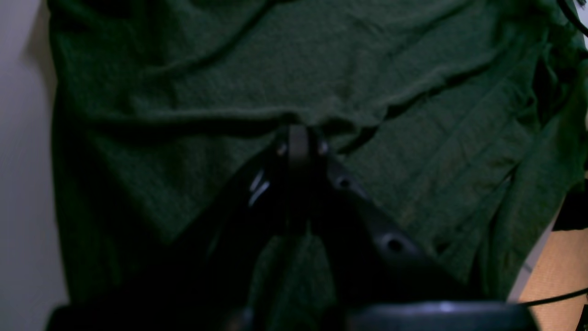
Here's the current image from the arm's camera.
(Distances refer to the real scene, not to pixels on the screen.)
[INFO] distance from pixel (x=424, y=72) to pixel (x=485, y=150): 8.1 cm.
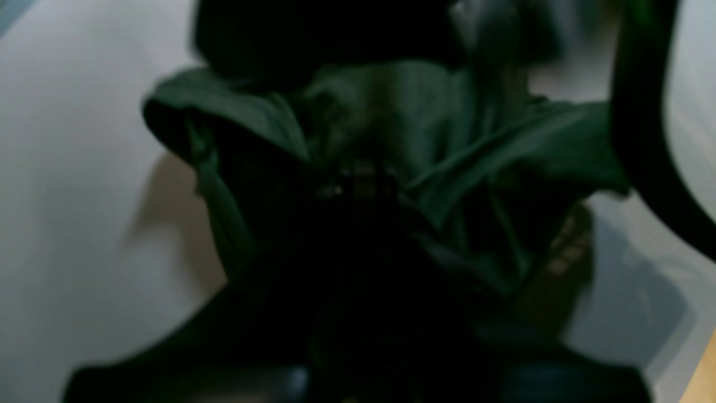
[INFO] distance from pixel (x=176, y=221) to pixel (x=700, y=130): 30.3 cm.
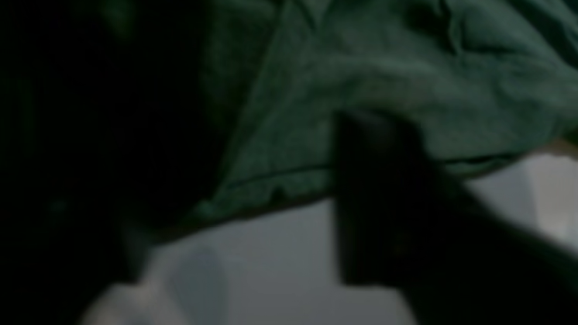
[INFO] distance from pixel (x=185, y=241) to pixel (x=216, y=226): 1.3 cm.
